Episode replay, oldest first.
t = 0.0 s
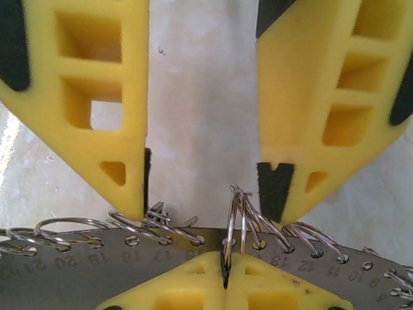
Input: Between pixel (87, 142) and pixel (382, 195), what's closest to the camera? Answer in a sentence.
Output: Pixel (87, 142) is in front.
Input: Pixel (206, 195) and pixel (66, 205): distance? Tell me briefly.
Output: Estimated: 73 mm.
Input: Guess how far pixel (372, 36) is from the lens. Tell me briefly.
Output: Depth: 68 mm.
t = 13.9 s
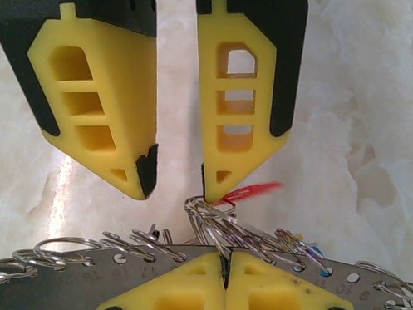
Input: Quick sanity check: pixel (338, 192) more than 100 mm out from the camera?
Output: yes
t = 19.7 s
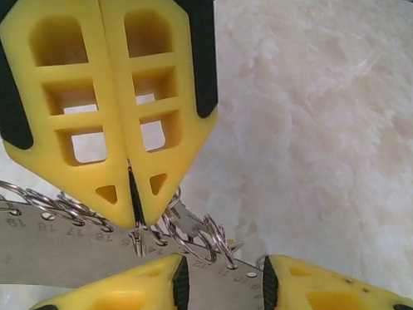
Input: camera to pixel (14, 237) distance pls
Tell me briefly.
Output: Roughly 123 mm.
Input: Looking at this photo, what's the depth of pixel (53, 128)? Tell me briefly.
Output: Somewhere near 77 mm.
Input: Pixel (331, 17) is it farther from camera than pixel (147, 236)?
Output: yes
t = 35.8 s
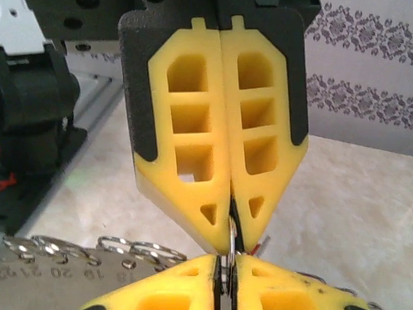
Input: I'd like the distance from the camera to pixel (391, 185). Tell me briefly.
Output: 549 mm, roughly.
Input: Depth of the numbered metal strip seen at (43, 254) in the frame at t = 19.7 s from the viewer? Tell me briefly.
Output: 129 mm or so.
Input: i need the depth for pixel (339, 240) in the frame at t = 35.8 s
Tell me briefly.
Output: About 414 mm from the camera.
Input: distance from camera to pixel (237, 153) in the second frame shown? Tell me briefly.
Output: Close to 99 mm.
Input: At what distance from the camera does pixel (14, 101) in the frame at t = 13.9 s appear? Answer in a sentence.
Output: It's roughly 209 mm from the lens.
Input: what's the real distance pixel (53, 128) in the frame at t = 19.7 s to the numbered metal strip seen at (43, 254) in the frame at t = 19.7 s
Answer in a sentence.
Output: I get 74 mm.
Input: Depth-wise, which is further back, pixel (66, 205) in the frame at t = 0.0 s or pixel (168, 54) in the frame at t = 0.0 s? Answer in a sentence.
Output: Pixel (168, 54) in the frame at t = 0.0 s is farther.
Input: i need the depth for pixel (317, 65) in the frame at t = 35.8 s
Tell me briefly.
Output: Looks like 636 mm.
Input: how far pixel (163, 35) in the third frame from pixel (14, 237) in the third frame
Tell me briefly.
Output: Around 94 mm.
